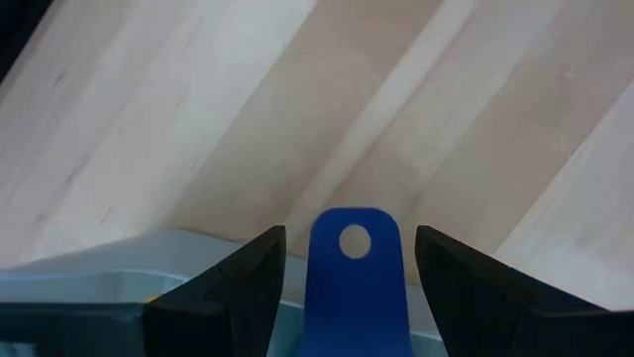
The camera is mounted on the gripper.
1. I want to know how far point (552,280) is from the camera. Answer in cm. Just the number.
16
2. what is distance of point (470,143) to the camera
Answer in cm. Just the number.
15
3. Camera distance of point (482,199) (cm)? Just the number.
16
4. What depth would a depth sensor at the camera report for point (252,76) (cm)? Just the number.
15
5. Checking: how far is point (470,143) from point (149,166) (cm)? Just the number.
15
